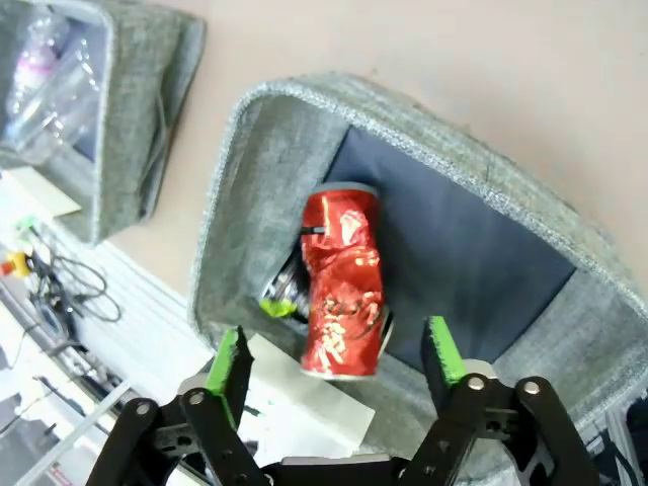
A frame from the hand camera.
Q: Which sits further from the lens, the point at (235, 134) or the red can near (344, 294)?
Options: the red can near (344, 294) | the point at (235, 134)
A: the red can near (344, 294)
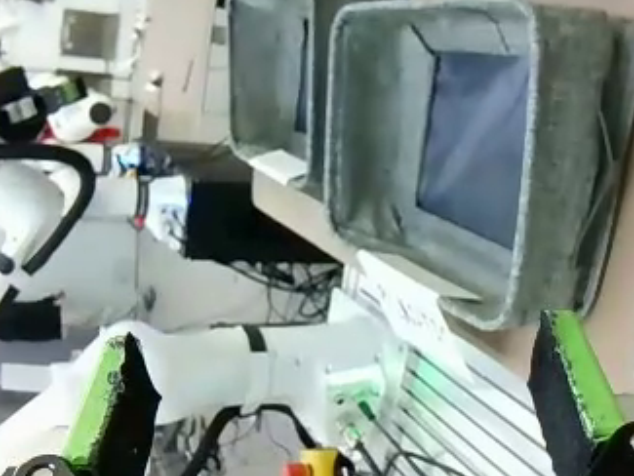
Q: Which sits further from the lens, the point at (20, 116) or the point at (287, 20)?
Options: the point at (20, 116) | the point at (287, 20)
A: the point at (287, 20)
